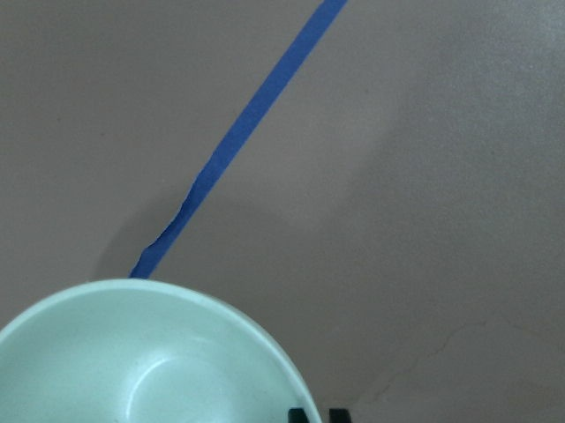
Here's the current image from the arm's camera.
Estimate the distance between the camera and pixel <379, 344>. A rough figure will do. Answer: The distance from the camera to pixel <379, 344> is 181 millimeters.
Checking: how far is pixel <517, 278> from my camera right now? A rough figure will do. Answer: Pixel <517, 278> sits 176 millimeters from the camera.
camera to pixel <520, 300> distance pls
A rough figure will do. Answer: From the viewpoint of this photo, pixel <520, 300> is 175 millimeters away.
Quick sanity check: pixel <415, 13> more than 400 millimeters out from the camera? Answer: No
